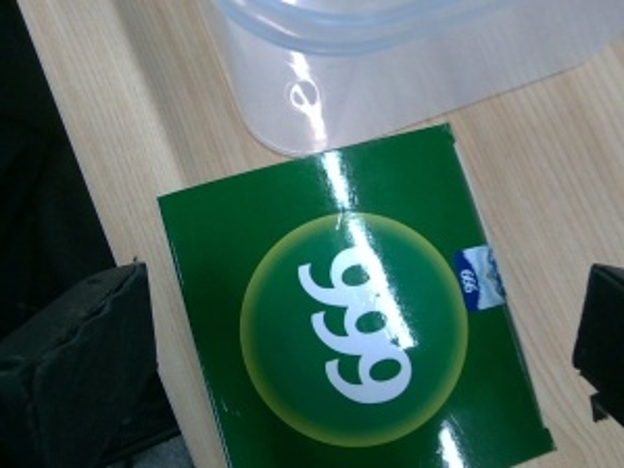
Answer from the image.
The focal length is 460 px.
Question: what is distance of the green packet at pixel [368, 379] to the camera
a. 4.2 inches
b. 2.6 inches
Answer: a

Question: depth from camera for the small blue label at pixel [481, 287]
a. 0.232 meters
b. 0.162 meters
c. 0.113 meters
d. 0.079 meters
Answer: c

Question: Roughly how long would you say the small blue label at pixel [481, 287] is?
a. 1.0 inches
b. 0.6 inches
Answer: b

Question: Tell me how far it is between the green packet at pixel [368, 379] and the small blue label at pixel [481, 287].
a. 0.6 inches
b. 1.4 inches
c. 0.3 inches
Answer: b

